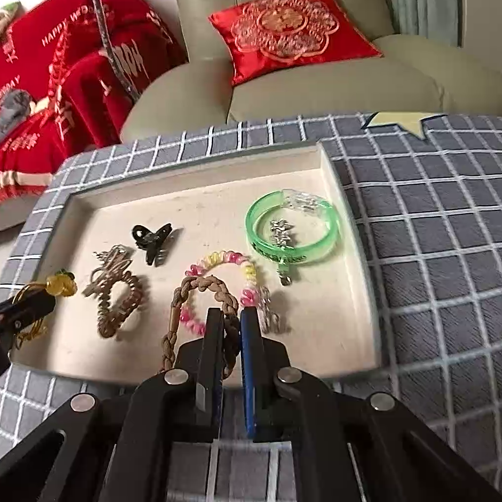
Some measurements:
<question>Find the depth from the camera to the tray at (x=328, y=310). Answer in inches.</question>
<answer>The range from the camera to the tray at (x=328, y=310) is 8.0 inches.</answer>
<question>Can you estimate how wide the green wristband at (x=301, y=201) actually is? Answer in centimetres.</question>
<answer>The real-world width of the green wristband at (x=301, y=201) is close to 7.3 centimetres.</answer>
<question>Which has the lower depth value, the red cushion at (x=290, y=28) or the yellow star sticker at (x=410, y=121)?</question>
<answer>Comparing the red cushion at (x=290, y=28) and the yellow star sticker at (x=410, y=121), the smaller distance from the camera belongs to the yellow star sticker.</answer>
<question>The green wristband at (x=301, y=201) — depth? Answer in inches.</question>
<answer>In this image, the depth of the green wristband at (x=301, y=201) is roughly 10.2 inches.</answer>
